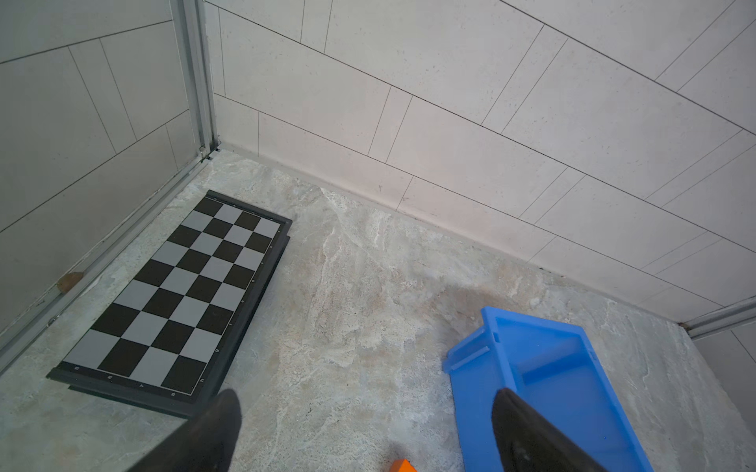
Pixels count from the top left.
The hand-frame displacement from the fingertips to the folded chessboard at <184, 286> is 0.199 metres to the left, 0.079 metres down and 0.172 metres forward.
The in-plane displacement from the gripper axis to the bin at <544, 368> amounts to 0.246 metres to the right and 0.229 metres down.
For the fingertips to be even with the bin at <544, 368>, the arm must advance 0.195 metres.
